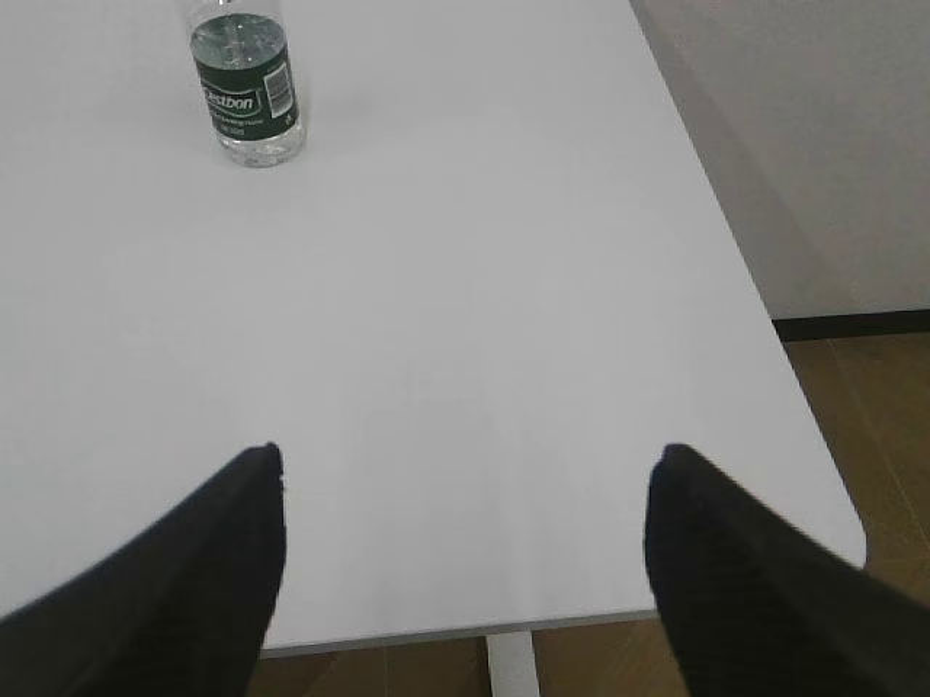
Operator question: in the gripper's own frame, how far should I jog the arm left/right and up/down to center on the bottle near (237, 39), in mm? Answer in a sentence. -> Aligning the claw with the bottle near (237, 39) in the end effector's frame takes 122 millimetres left and 50 millimetres up.
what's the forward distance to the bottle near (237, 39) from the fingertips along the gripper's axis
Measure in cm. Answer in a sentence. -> In the gripper's forward direction, the gap from the tips to the bottle near (237, 39) measures 34.9 centimetres.
